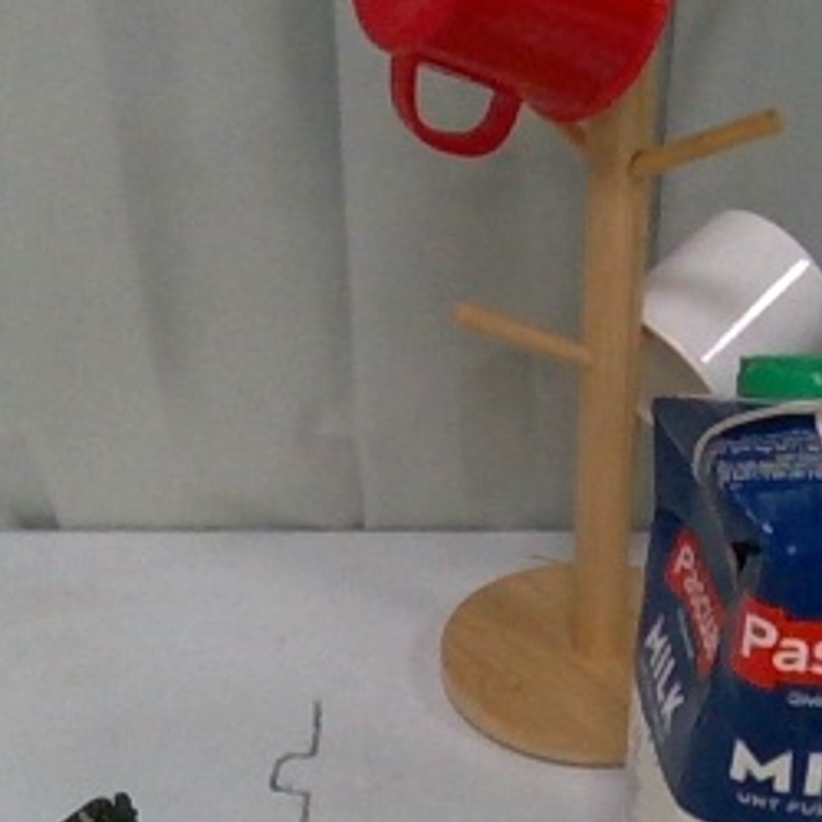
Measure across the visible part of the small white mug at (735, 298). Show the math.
Physical span ≈ 7.1 cm
Edges: (642, 349), (809, 258)
Apparent span = √((809 - 642)² + (349 - 258)²) = 190 px
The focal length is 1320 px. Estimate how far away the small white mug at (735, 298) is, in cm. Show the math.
Depth = focal length × physical span / apparent span = 1320 × 7.1 / 190 = 49.3 cm
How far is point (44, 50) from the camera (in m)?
0.469
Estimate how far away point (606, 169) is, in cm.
42.2
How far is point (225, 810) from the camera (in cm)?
46.8
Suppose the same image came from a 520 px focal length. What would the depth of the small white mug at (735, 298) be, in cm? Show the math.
Depth = focal length × physical span / apparent span = 520 × 7.1 / 190 = 19.4 cm
